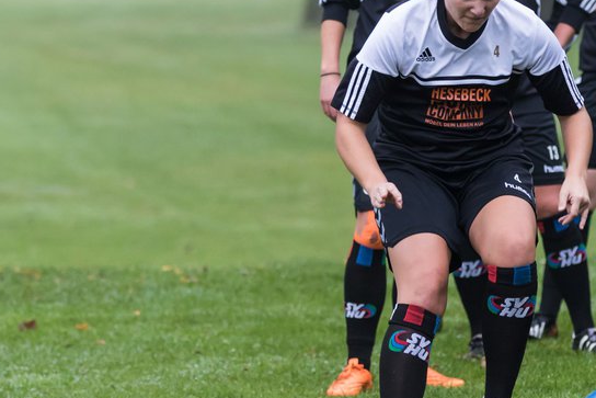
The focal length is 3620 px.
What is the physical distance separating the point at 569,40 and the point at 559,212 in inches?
131

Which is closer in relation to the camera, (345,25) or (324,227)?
(345,25)

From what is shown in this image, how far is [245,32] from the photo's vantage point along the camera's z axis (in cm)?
7283

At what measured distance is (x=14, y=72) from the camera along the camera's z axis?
58.3 metres

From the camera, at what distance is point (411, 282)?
36.8 ft

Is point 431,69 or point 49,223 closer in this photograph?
point 431,69

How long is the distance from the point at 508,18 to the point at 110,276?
33.6 ft

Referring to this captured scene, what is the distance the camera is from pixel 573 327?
16.0 metres

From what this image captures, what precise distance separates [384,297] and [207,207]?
63.9 ft

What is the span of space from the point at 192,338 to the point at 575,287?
249 cm

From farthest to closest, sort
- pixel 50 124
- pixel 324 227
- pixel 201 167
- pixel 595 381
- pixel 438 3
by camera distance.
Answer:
pixel 50 124 > pixel 201 167 > pixel 324 227 > pixel 595 381 > pixel 438 3

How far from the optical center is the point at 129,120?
4738 cm

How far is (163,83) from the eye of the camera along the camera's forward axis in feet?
180

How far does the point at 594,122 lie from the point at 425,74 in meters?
4.84

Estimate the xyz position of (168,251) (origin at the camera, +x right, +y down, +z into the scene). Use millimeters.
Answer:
(-1045, 423, 29268)

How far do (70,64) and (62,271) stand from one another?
38.9m

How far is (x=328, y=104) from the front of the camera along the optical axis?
1326 centimetres

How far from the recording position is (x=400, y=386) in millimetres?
11192

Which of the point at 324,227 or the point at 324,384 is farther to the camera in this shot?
the point at 324,227

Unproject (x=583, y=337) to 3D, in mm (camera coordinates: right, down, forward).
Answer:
(1237, 599, 15680)

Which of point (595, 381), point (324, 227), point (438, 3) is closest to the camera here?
point (438, 3)

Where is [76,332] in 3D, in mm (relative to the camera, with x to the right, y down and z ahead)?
(-1090, 657, 17902)

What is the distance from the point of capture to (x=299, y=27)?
73781mm
